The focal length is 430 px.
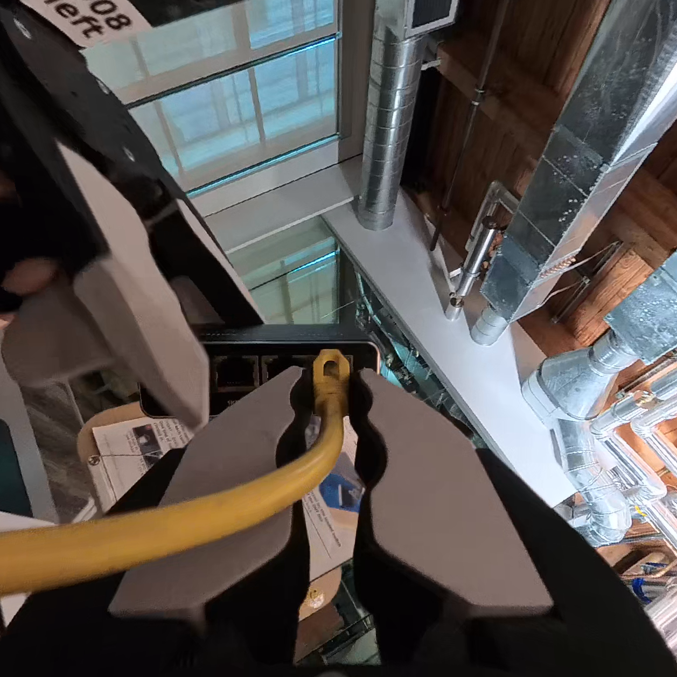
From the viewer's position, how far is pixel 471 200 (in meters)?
3.797

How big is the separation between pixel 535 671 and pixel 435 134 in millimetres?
4212

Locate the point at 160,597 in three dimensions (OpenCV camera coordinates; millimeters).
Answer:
(-27, 39, 61)

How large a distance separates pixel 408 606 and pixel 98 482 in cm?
51.9

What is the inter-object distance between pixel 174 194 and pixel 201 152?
357.6cm

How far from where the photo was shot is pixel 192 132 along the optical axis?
327.9 centimetres

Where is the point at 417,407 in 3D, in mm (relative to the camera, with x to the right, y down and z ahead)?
(20, 18, 107)

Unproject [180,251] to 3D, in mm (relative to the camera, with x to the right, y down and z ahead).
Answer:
(-71, -37, 202)

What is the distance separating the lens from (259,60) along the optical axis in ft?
10.364

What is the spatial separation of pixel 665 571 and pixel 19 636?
385.0cm

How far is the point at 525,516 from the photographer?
0.075 metres

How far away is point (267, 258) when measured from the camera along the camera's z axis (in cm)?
403.3

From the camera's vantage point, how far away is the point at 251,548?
0.226ft

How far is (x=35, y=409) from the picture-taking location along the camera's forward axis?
248.0 cm

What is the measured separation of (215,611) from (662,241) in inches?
106.62

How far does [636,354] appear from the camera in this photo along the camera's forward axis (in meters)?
2.128

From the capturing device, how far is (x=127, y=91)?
9.440 feet

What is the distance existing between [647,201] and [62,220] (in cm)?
282.0
